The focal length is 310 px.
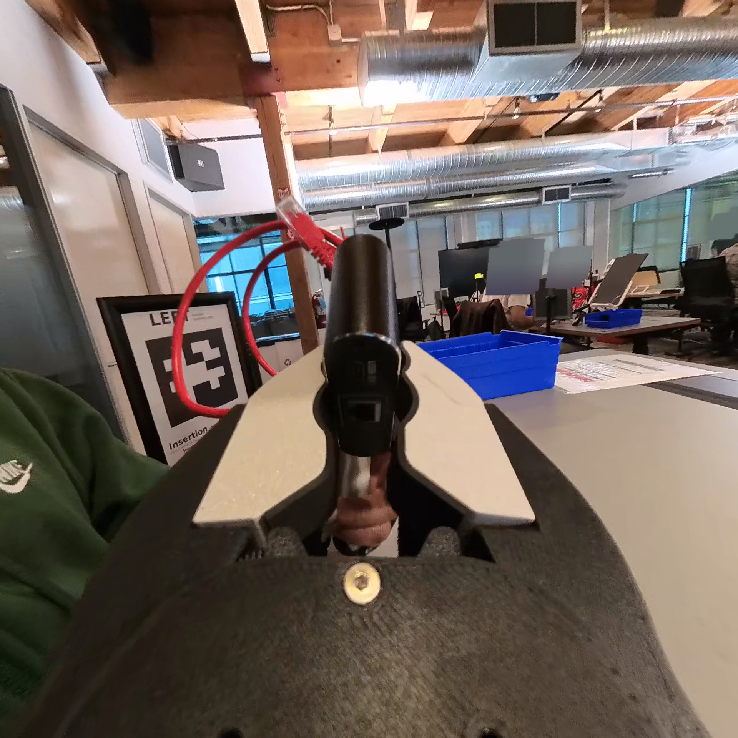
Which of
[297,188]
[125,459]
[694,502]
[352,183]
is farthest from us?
[352,183]

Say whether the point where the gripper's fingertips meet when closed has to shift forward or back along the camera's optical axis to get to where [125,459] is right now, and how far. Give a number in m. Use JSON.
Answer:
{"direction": "forward", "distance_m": 0.211}

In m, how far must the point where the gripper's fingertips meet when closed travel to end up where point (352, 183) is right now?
5.196

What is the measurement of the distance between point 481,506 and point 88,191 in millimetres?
3238

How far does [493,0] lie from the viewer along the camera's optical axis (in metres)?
2.023

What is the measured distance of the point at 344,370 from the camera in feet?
0.322

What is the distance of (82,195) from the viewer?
2.148 meters

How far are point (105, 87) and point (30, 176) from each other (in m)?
1.391

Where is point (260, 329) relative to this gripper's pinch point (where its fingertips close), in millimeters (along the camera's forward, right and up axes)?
(4821, -1746, 629)

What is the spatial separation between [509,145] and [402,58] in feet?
10.486

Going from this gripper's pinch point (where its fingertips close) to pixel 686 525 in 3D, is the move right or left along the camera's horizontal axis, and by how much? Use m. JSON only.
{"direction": "right", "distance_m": 0.276}

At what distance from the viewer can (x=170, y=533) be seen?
0.061 m

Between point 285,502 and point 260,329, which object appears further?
point 260,329

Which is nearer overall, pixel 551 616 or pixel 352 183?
pixel 551 616

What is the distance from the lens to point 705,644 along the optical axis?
185 mm

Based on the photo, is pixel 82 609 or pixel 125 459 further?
pixel 125 459

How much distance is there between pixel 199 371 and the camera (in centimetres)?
57.8

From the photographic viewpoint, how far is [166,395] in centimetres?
52.0

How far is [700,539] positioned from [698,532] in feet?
0.033

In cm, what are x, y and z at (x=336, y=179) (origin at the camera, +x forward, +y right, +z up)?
(445.1, -46.7, 272.7)

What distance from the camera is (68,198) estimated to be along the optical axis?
202.4cm

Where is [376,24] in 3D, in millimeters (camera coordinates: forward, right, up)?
(2602, 63, 2896)

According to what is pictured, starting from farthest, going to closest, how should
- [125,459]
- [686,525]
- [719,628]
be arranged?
1. [125,459]
2. [686,525]
3. [719,628]

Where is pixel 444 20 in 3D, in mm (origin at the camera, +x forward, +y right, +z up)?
(2678, 653, 3017)

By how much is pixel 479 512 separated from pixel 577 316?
3039 millimetres

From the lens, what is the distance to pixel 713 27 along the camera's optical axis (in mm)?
2360

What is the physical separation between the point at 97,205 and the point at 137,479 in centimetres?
291.4
